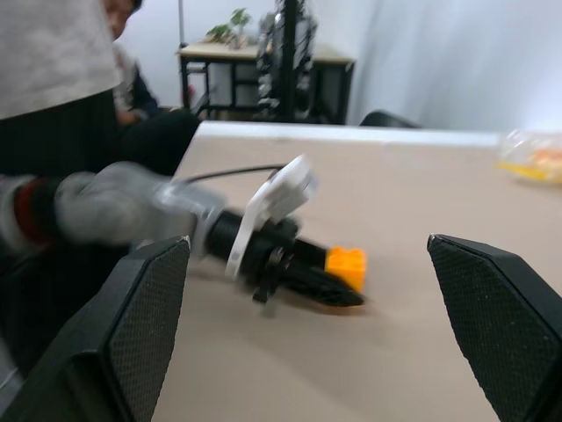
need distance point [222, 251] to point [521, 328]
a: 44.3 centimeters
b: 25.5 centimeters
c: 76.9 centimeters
b
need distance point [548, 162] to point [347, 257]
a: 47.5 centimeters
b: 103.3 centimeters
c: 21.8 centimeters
a
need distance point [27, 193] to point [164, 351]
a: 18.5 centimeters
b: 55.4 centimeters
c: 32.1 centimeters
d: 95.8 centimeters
c
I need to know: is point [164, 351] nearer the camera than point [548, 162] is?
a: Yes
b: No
a
